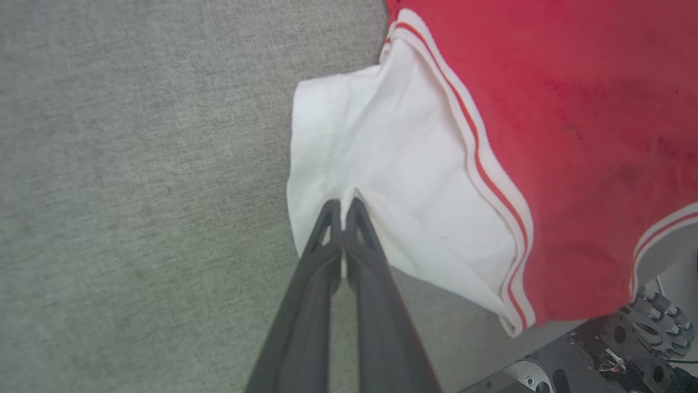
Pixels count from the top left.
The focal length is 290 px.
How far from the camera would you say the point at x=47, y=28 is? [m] ~0.104m
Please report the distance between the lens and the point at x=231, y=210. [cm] ~11.7cm
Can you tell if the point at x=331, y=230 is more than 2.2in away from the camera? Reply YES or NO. YES
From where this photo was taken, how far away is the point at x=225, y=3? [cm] ~11.8cm
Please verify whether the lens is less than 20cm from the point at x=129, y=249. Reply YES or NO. YES
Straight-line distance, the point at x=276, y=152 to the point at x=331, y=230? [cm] ~5.0cm
